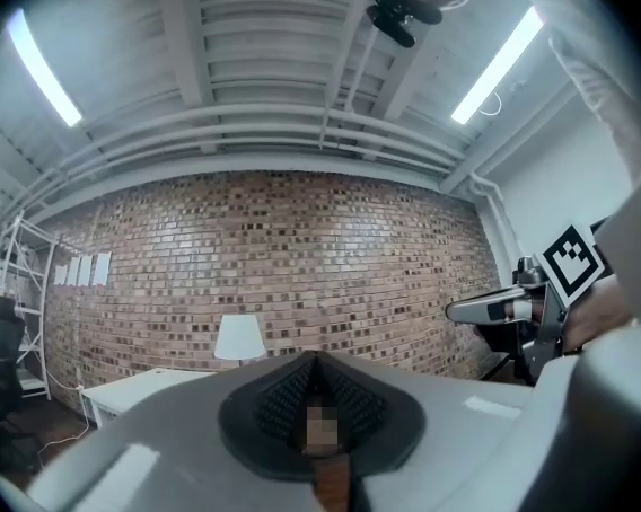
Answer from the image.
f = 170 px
Of point (277,169) and point (214,287), is the latter farther from the camera?
nope
What depth does the camera see point (370,249) at? Use metres. Use a full sentence.
The estimated depth of point (370,249) from the camera is 1.38 metres.
how much behind point (195,188) is point (446,254)
Use metres. Use a full sentence.
Relative to point (195,188), point (446,254) is further back by 0.35 metres.
Where along the depth axis is point (251,176), counting from the camera? Use metres. Use a full sentence.
The estimated depth of point (251,176) from the camera is 1.39 metres.
If I'm looking through this camera, how far away is point (185,200)? Use metres. Use a full sentence.
The range from the camera to point (185,200) is 1.18 metres.
